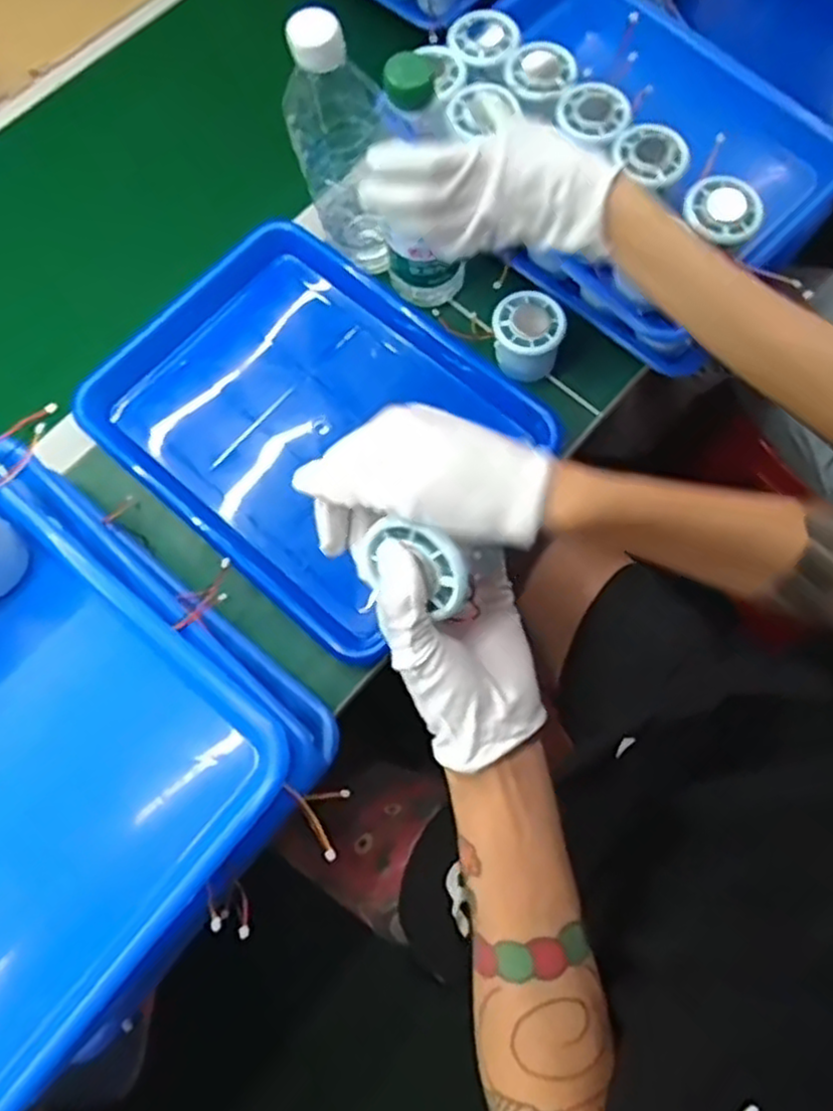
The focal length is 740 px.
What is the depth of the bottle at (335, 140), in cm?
56.5
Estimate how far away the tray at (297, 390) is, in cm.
60.7
